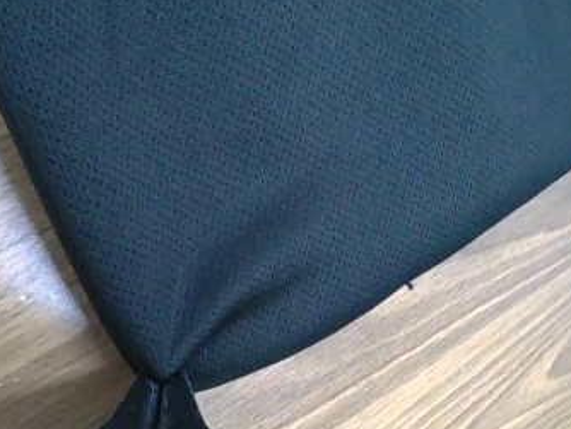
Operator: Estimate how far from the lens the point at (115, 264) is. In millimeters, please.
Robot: Approximately 128 millimeters.
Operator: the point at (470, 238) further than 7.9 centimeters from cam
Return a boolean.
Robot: True
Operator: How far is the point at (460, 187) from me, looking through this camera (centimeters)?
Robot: Approximately 18.2 centimeters.
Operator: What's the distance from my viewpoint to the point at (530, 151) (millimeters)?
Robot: Approximately 196 millimeters.
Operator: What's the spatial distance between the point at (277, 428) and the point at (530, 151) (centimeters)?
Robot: Approximately 10.2 centimeters.
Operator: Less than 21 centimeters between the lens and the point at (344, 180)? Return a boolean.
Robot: True
